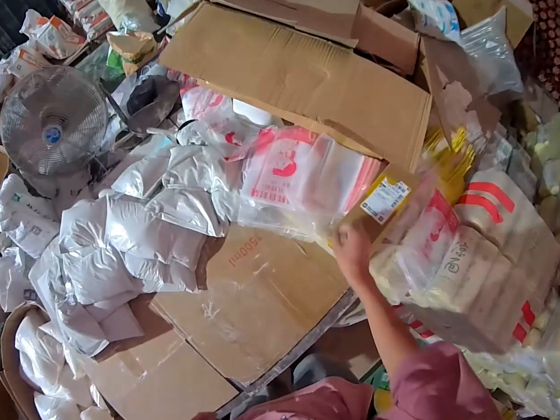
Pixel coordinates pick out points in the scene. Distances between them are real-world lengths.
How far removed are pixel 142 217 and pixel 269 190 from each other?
0.373 metres

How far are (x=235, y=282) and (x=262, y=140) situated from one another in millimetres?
433

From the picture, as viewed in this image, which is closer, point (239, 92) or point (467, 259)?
point (239, 92)

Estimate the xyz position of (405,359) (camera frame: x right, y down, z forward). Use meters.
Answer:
(0.203, 0.244, 0.368)

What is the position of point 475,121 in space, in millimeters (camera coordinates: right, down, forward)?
(858, -363, 938)

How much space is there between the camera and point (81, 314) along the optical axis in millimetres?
674

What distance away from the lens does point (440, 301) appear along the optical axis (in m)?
0.715

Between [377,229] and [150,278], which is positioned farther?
[150,278]

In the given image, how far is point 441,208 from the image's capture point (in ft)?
2.424

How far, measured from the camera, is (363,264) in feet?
1.718

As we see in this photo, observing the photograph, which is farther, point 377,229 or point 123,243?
point 123,243

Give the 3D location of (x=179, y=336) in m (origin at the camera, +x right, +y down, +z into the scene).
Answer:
(-0.316, 0.410, 0.780)

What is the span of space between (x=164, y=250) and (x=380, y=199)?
2.003 ft

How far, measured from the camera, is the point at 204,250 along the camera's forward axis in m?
0.839

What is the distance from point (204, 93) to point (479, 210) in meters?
1.051

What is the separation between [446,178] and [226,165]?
76.4 centimetres

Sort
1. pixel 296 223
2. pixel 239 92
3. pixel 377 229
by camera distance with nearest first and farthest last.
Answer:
pixel 239 92 → pixel 377 229 → pixel 296 223

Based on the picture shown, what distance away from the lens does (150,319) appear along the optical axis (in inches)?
31.09

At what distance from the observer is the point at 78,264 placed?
71.8 centimetres

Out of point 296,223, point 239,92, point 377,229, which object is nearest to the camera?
point 239,92

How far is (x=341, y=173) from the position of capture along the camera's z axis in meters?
0.744

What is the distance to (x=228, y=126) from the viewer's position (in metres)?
0.860

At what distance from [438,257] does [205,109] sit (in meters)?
0.926
